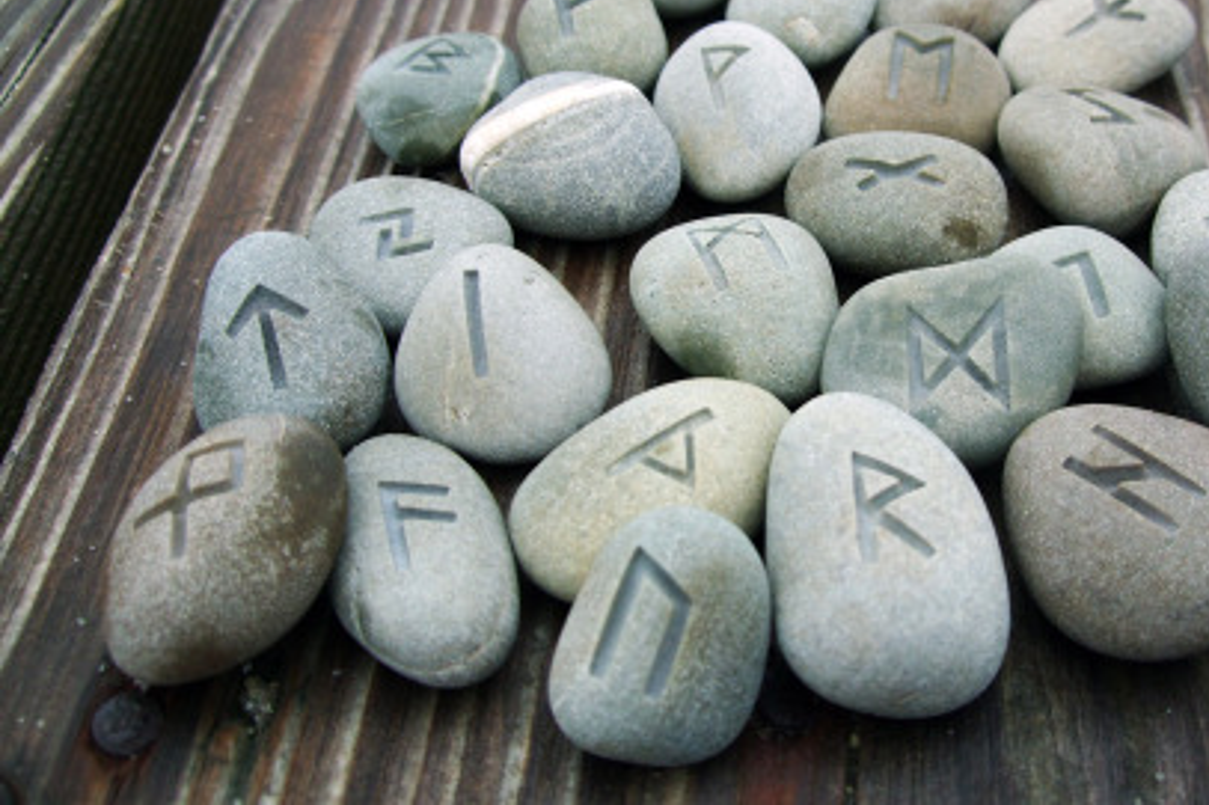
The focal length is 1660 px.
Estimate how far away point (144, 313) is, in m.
0.182
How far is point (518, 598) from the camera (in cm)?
15.8
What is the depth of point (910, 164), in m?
0.187
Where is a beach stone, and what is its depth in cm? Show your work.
Pixel: (883, 562)
Opposite edges: (827, 396), (931, 714)
Size in the image = √((931 - 827)² + (714 - 396)²) = 335 px
True size ≈ 3.0 cm
Depth = focal length × true size / size in the image = 1660 × 3.0 / 335 = 14.9 cm
